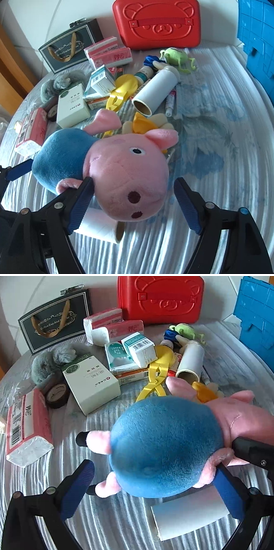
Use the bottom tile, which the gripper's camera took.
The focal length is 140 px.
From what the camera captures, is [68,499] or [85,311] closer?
[68,499]

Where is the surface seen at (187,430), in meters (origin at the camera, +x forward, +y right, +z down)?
(0.100, 0.038, 0.013)

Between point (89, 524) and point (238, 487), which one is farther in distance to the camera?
point (89, 524)

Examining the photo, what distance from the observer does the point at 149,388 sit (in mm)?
230

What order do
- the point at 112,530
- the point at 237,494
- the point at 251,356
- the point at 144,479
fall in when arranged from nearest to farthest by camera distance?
the point at 237,494 → the point at 144,479 → the point at 112,530 → the point at 251,356

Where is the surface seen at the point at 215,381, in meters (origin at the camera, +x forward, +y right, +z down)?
(0.256, 0.162, -0.070)

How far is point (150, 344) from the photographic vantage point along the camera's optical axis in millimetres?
214

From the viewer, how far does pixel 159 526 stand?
0.351 ft

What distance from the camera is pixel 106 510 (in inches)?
6.00

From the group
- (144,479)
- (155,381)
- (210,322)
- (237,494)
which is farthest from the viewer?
(210,322)

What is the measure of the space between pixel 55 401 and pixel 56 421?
3.7 cm

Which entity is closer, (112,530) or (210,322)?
(112,530)

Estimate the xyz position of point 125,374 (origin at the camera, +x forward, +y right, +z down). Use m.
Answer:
(0.247, -0.021, -0.069)

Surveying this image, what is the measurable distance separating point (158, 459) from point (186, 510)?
0.081m

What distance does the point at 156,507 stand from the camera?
12.3 centimetres

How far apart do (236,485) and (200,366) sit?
8.78 inches

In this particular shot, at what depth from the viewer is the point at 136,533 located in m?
0.132

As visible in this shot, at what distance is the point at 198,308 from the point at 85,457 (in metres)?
0.536

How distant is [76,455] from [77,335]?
17.29 inches

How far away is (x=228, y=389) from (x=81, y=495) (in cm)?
30.1

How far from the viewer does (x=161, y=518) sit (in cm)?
11.3

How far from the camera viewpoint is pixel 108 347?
274 mm

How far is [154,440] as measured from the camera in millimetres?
99
